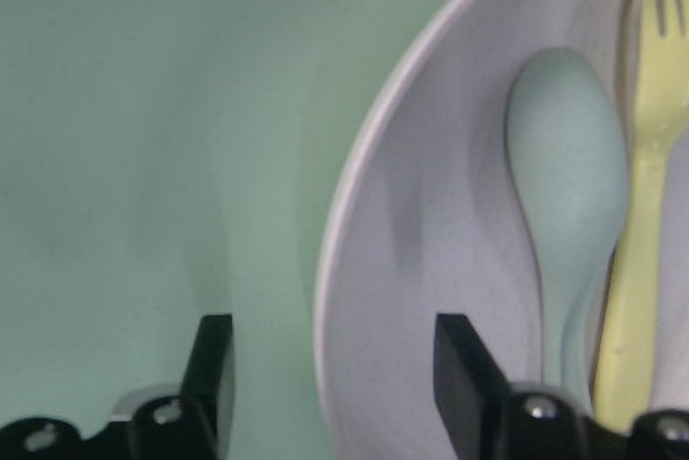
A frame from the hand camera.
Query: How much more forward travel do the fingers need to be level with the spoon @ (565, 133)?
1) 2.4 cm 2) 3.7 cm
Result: 1)
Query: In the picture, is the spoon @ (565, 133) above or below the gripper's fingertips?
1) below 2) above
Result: 2)
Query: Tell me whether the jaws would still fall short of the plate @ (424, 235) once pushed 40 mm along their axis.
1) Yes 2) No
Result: 2)
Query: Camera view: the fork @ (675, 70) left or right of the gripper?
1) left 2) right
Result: 2)
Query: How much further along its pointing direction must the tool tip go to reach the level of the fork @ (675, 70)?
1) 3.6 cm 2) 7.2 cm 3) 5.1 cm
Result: 1)
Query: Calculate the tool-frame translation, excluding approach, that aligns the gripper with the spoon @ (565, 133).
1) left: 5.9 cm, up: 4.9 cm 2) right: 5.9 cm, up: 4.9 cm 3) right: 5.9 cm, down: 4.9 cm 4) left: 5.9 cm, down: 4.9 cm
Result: 2)
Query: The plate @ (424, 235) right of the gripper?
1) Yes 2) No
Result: 1)
